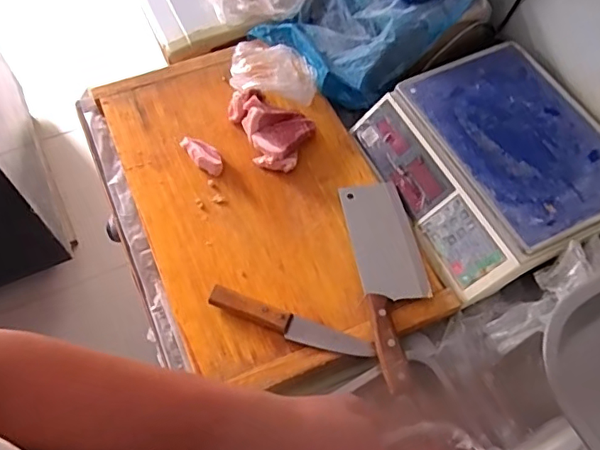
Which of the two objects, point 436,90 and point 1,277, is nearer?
point 436,90

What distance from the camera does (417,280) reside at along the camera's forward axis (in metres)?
0.726

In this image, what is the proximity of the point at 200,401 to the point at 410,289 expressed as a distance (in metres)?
0.371

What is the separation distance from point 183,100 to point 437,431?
0.682m

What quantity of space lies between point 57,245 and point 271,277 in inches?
40.07

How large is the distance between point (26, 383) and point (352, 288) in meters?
0.449

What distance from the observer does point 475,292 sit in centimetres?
74.3

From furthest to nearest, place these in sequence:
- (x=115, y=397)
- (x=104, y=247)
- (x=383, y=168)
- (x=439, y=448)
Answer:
(x=104, y=247) > (x=383, y=168) > (x=439, y=448) > (x=115, y=397)

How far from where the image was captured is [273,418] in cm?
44.5

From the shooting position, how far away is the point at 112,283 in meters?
1.776

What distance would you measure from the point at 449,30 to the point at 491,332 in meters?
0.487

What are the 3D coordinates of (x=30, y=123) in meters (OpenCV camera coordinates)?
(-1.071, -0.403, 2.053)

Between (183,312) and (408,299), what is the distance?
1.008 ft

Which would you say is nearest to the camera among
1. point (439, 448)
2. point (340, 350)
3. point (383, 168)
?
point (439, 448)

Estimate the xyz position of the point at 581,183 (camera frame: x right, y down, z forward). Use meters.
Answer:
(0.395, -0.058, 0.750)

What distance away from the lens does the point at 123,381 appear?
0.414 metres

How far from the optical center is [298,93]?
89.5 centimetres

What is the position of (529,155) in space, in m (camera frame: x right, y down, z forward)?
(0.333, -0.102, 0.775)

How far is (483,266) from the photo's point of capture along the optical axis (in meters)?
0.729

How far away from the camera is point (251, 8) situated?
102.9cm

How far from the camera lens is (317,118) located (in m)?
0.901

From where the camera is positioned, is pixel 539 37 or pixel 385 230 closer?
pixel 385 230

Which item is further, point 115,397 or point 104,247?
point 104,247
